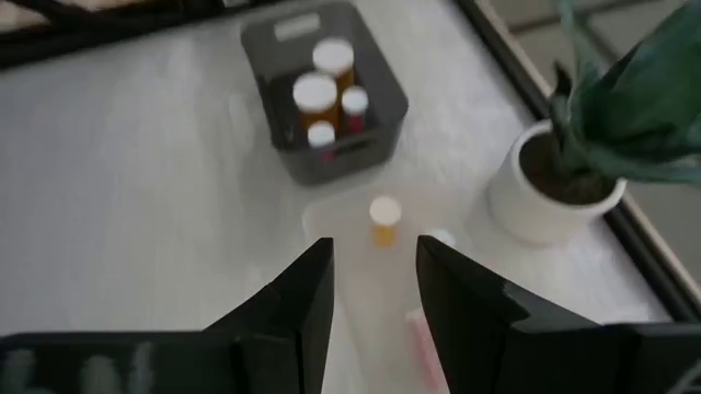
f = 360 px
3D distance between the surface at (x=548, y=268) and the amber bottle at (x=383, y=222) ... 16.8cm
farther of the amber bottle at (x=383, y=222) and the surface at (x=617, y=71) ... the amber bottle at (x=383, y=222)
foreground pick, the surface at (x=336, y=60) vs the surface at (x=423, y=96) ... the surface at (x=336, y=60)
lens-to-surface at (x=41, y=324) distance ... 34.6cm
range to the surface at (x=116, y=108) ... 46.8cm
